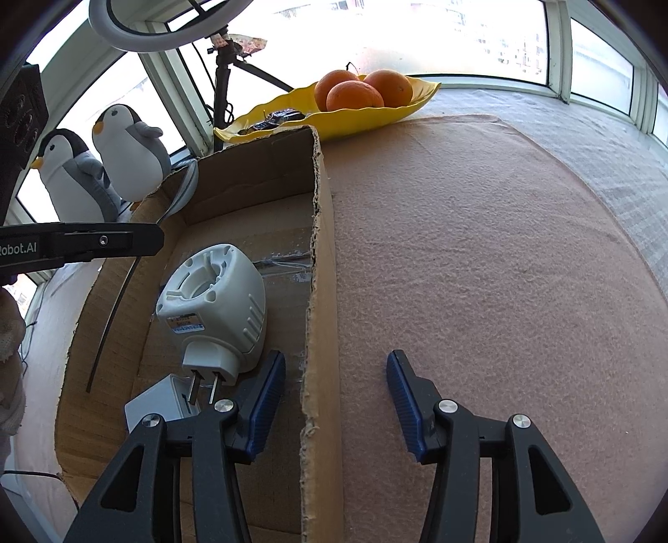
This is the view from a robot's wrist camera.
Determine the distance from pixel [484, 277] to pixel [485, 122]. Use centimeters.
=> 27 cm
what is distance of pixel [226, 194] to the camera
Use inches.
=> 8 in
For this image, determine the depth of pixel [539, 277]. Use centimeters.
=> 13 cm
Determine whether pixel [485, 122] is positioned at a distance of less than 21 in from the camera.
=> Yes
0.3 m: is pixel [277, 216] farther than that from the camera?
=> No
